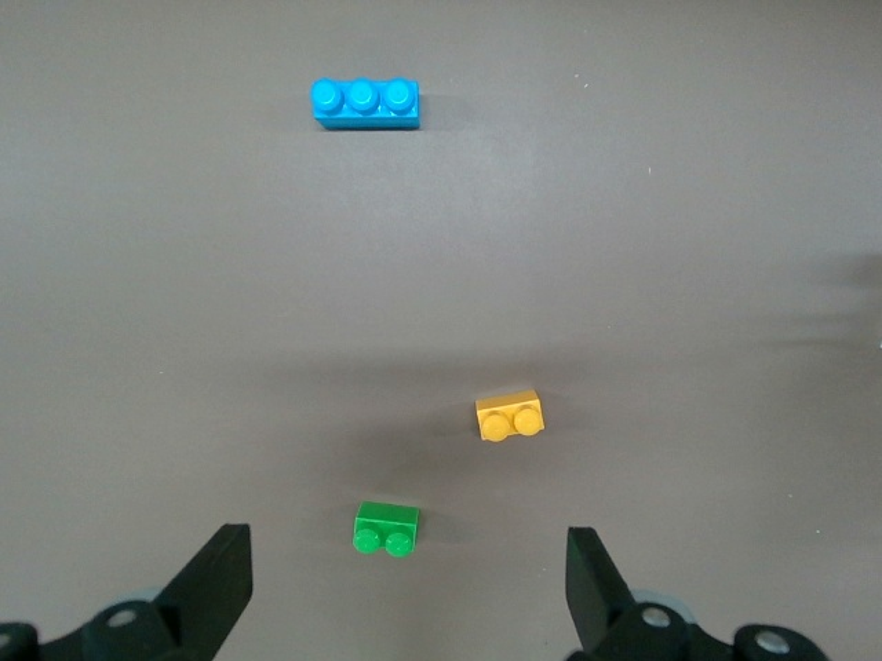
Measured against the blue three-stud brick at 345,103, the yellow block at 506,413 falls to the right in the image.
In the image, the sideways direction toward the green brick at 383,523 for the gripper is left.
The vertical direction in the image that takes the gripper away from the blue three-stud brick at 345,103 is down.
